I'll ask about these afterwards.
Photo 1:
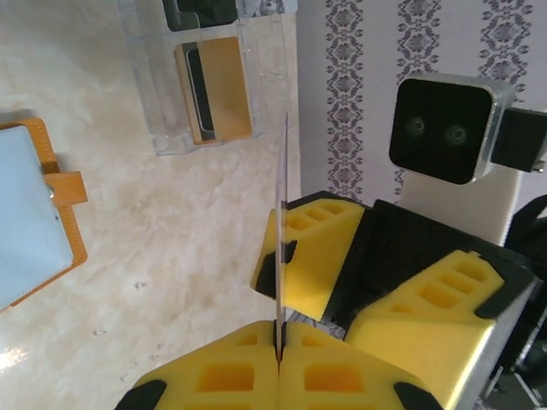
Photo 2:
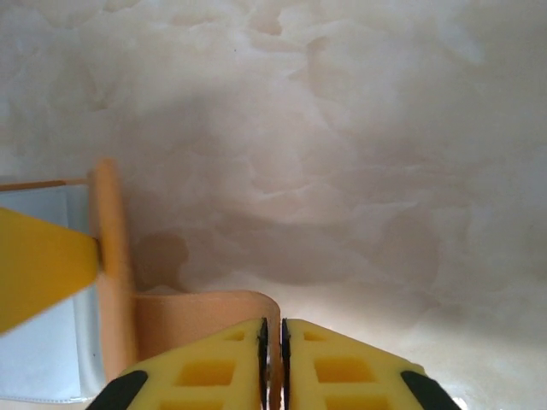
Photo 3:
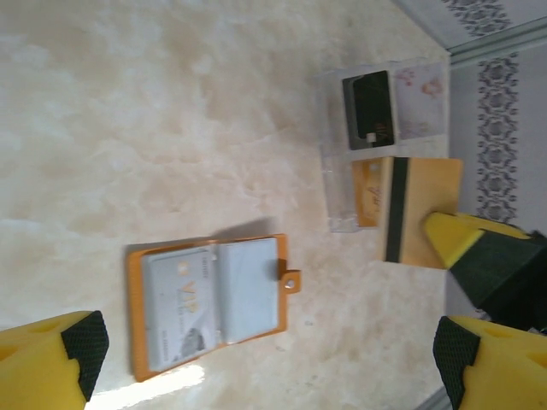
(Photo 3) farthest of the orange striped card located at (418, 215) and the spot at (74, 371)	The orange striped card located at (418, 215).
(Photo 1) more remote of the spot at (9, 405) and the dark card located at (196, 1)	The dark card located at (196, 1).
